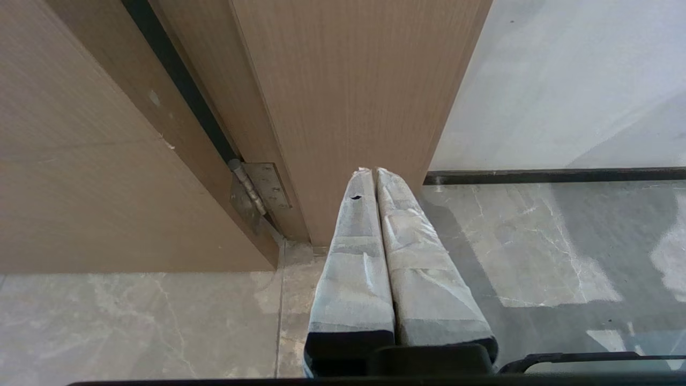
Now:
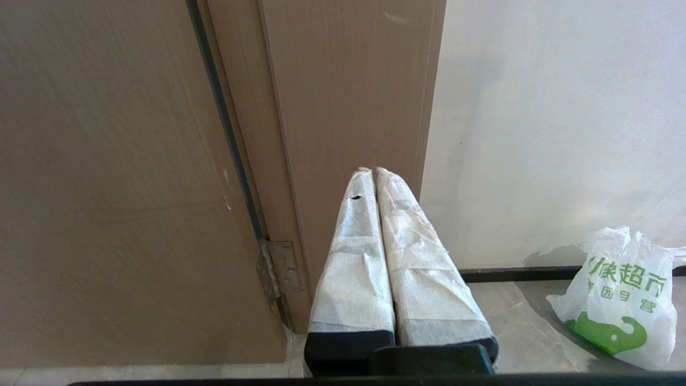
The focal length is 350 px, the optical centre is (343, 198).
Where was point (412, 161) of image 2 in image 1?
[449, 73]
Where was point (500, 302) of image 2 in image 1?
[511, 207]
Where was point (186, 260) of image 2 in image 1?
[134, 199]
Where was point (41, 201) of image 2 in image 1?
out of view
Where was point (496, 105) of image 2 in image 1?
out of view
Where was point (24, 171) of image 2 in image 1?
out of view
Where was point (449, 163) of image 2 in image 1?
[488, 50]
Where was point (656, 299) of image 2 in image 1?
out of view
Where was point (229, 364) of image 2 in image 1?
[219, 272]
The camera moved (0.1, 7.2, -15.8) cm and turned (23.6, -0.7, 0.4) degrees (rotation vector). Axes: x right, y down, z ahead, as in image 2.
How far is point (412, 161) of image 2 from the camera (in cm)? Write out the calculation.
Same point in image 1: (449, 73)
Lens distortion: small
Corrected for the turn = (449, 73) rotated by (-23.6, 0.7, -0.4) degrees = (447, 221)
Shift in y = 221 - 161 = 60 px
Pixels from centre = 221 - 198 = 23 px
Depth = (focal length * move down - pixels from centre * move ahead) / shift = (350 * 7.2 - 23 * (-15.8)) / 60 = (2520 - (-363.4)) / 60 = 2883.4 / 60 = 48.1 cm
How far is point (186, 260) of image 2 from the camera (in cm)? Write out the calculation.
Same point in image 1: (134, 199)
Lens distortion: small
Corrected for the turn = (134, 199) rotated by (-23.6, 0.7, -0.4) degrees = (121, 353)
Shift in y = 353 - 260 = 93 px
Pixels from centre = 353 - 198 = 155 px
Depth = (focal length * move down - pixels from centre * move ahead) / shift = (350 * 7.2 - 155 * (-15.8)) / 93 = (2520 - (-2449)) / 93 = 4969 / 93 = 53.4 cm
